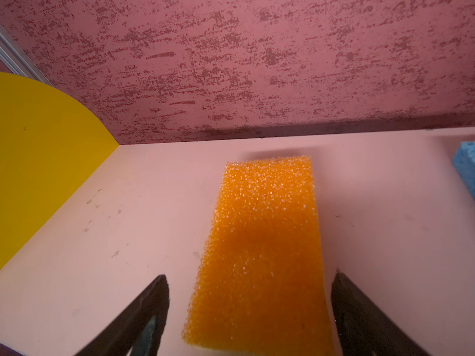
- Suppose you drive the end effector forward by 5 centimetres. Would you still come up short of the orange sponge near <261, 246>? (Y/N)
- N.
